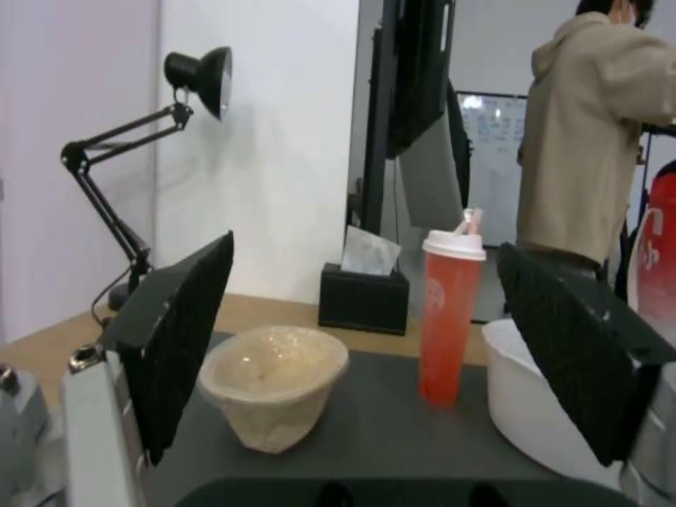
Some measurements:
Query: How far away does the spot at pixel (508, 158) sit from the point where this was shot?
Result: Along the camera's viewing axis, the spot at pixel (508, 158) is 267.0 cm out.
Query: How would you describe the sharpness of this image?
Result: Slightly soft and blurry
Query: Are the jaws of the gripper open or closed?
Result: Open
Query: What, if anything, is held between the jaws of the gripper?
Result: Nothing is being held
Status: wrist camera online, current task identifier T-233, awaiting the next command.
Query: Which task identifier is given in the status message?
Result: T-233
